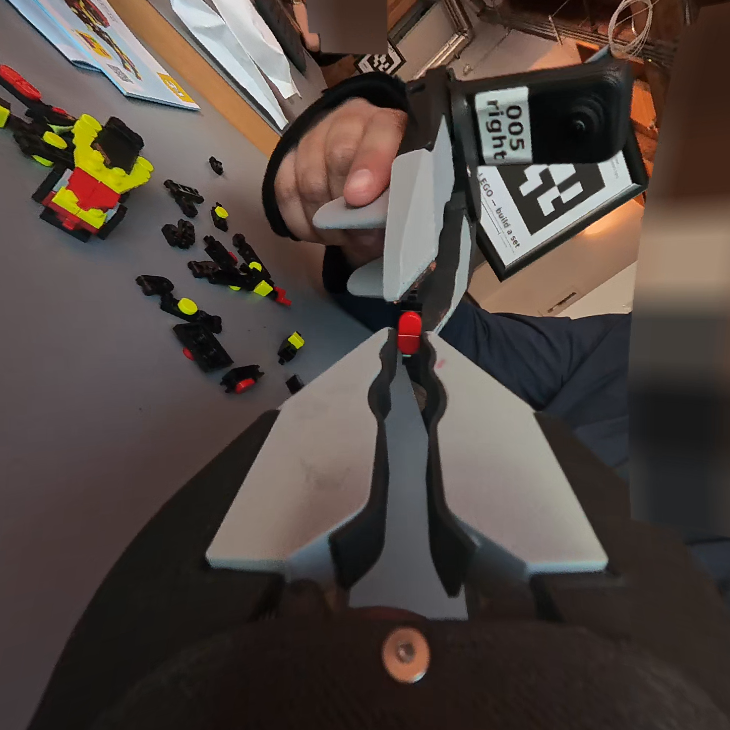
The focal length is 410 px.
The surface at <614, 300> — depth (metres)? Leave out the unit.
3.056

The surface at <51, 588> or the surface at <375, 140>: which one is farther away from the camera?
surface at <375, 140>

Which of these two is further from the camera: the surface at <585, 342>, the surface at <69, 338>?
surface at <585, 342>

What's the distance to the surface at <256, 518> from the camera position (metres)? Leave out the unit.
0.073

